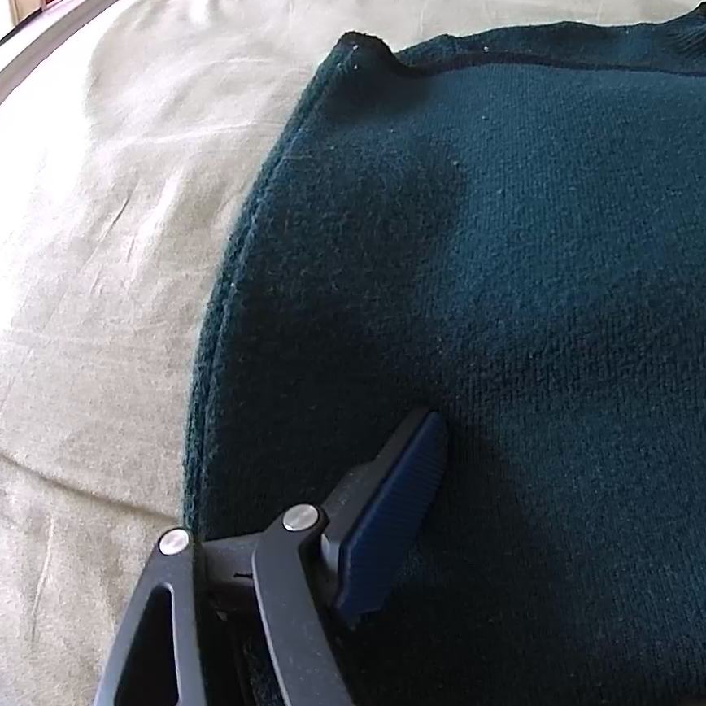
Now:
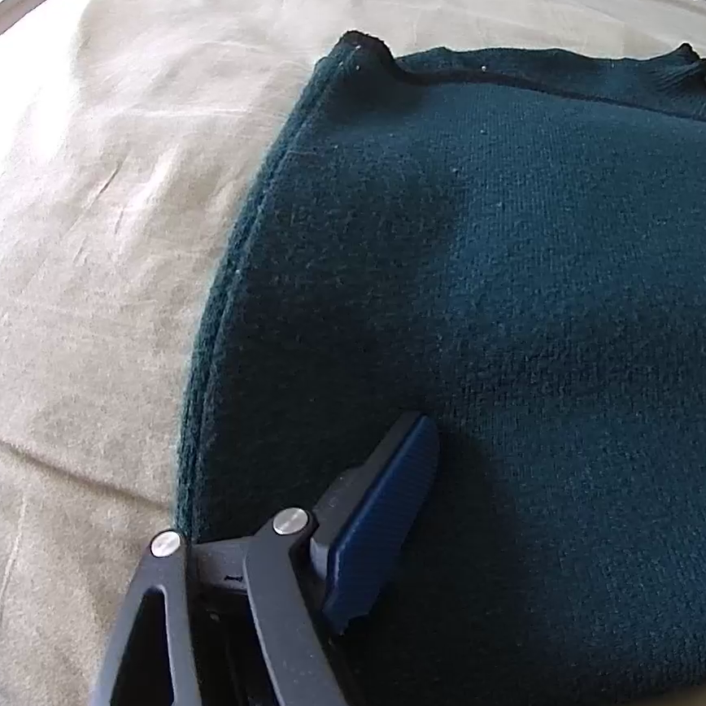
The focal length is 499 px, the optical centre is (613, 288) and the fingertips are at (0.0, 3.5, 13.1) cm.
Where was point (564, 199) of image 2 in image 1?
[568, 178]
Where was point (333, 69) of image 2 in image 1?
[332, 71]
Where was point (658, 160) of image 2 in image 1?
[672, 125]
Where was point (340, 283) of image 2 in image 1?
[335, 288]
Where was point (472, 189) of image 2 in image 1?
[473, 179]
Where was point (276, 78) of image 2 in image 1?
[281, 87]
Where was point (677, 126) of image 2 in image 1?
[695, 86]
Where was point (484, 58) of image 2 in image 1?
[489, 39]
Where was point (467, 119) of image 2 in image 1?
[469, 106]
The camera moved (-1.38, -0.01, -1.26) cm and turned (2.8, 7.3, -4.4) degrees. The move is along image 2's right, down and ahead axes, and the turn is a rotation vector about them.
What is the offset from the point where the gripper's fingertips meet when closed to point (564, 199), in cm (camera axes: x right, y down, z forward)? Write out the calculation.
Match in image 1: (568, 178)
Lens distortion: small
Without the rotation = (568, 178) rotated by (-2.8, -7.3, 4.4) degrees = (511, 196)
Parallax in x = 511 - 564 = -53 px
Pixels from centre = 511 - 613 = -102 px
Depth = (focal length * move right - pixels from centre * move ahead) / parallax = (499 * (-1.38) - (-102) * (-1.26)) / (-53) = (-688.62 - 128.52) / (-53) = -817.14 / (-53) = 15.4 cm
Right of the camera = (x - centre x) * depth / focal length = (564 - 613) * 15.4 / 499 = -1.5 cm
Down from the camera = (y - centre y) * depth / focal length = (199 - 288) * 15.4 / 499 = -2.7 cm
Offset = (right, down, depth) - fingertips = (-1.5, -2.7, 15.4) - (0.0, 3.5, 13.1) = (-1.5, -6.2, 2.3) cm
Would closing now pinch that exact spot? no
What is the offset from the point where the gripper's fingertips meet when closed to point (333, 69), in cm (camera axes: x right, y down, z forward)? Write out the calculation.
Match in image 1: (332, 71)
Lens distortion: significant, but it mostly cancels in the depth
Without the rotation = (332, 71) rotated by (-2.8, -7.3, 4.4) degrees = (267, 58)
Parallax in x = 267 - 333 = -66 px
Pixels from centre = 267 - 613 = -346 px
Depth = (focal length * move right - pixels from centre * move ahead) / parallax = (499 * (-1.38) - (-346) * (-1.26)) / (-66) = (-688.62 - 435.96) / (-66) = -1124.58 / (-66) = 17.0 cm
Right of the camera ≈ -11.6 cm
Down from the camera ≈ -9.1 cm
Offset = (right, down, depth) - fingertips = (-11.6, -9.1, 17.0) - (0.0, 3.5, 13.1) = (-11.6, -12.6, 3.9) cm
Would closing now pinch that exact spot? no
